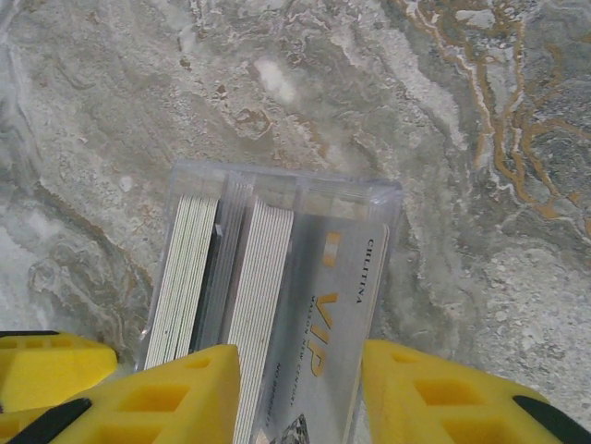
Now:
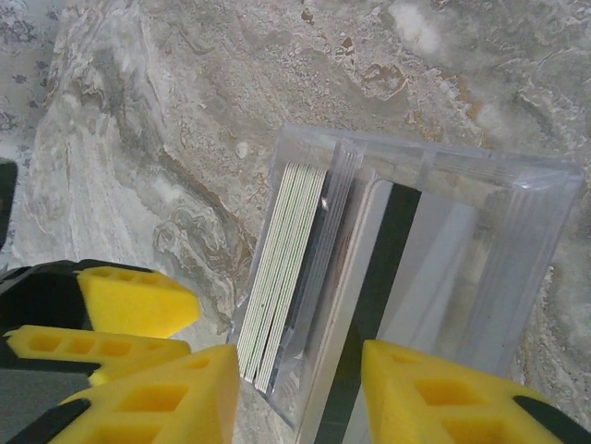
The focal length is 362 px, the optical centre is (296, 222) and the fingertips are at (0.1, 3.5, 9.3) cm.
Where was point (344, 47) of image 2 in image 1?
[219, 93]
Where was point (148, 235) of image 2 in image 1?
[21, 275]
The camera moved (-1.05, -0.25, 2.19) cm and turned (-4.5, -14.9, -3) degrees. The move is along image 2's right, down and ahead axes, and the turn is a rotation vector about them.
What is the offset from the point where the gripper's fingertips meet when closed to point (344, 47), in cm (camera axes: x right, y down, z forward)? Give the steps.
Same point in image 1: (219, 93)
Lens distortion: small
With the camera's turn undone = (219, 93) rotated by (4.5, 14.9, 3) degrees = (321, 61)
Parallax in x = 321 - 344 = -23 px
Pixels from centre = 321 - 296 = 25 px
Depth = (focal length · move right - pixels from centre · move ahead) / parallax = (362 · (-1.05) - 25 · 2.19) / (-23) = (-380.1 - 54.75) / (-23) = -434.85 / (-23) = 18.9 cm
Right of the camera = (x - centre x) · depth / focal length = (344 - 296) · 18.9 / 362 = 2.5 cm
Down from the camera = (y - centre y) · depth / focal length = (47 - 222) · 18.9 / 362 = -9.1 cm
Offset = (right, down, depth) - fingertips = (2.5, -9.1, 18.9) - (0.1, 3.5, 9.3) = (2.4, -12.6, 9.6) cm
Would closing now pinch that exact spot? no
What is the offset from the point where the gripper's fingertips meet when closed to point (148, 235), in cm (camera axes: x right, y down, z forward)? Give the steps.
Same point in image 1: (21, 275)
Lens distortion: small
With the camera's turn undone = (21, 275) rotated by (4.5, 14.9, 3) degrees = (147, 231)
Parallax in y = 231 - 235 = -4 px, too small to triangulate
Depth by eye ≈ 28.2 cm
Right of the camera = (x - centre x) · depth / focal length = (148 - 296) · 28.2 / 362 = -11.5 cm
Down from the camera = (y - centre y) · depth / focal length = (235 - 222) · 28.2 / 362 = 1.0 cm
Offset = (right, down, depth) - fingertips = (-11.5, 1.0, 28.2) - (0.1, 3.5, 9.3) = (-11.6, -2.5, 18.9) cm
Would closing now pinch that exact spot? no
